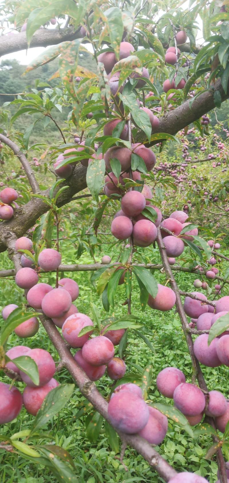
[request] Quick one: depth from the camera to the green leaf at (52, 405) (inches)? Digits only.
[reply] 14.9
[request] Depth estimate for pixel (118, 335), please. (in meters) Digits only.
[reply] 0.504
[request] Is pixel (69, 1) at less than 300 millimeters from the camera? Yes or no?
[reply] no
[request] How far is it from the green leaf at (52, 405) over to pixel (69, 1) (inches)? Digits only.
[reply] 18.3
